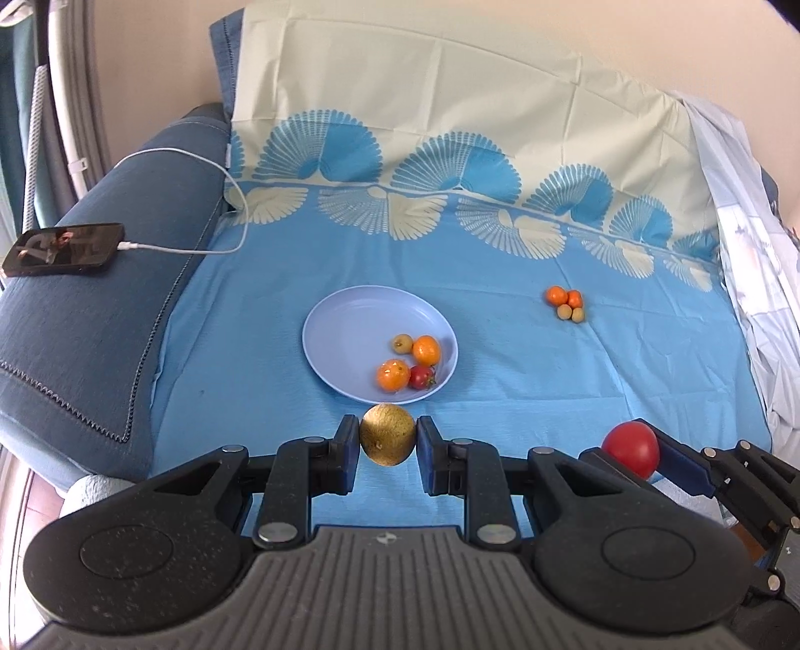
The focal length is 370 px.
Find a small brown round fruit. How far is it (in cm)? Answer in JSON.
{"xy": [387, 434], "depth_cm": 13.0}
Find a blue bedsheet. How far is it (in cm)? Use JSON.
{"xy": [656, 350], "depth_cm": 55.6}
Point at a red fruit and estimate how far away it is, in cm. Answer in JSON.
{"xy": [631, 443], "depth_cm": 13.4}
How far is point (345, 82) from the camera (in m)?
0.58
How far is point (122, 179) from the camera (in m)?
0.40
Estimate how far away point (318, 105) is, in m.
0.60
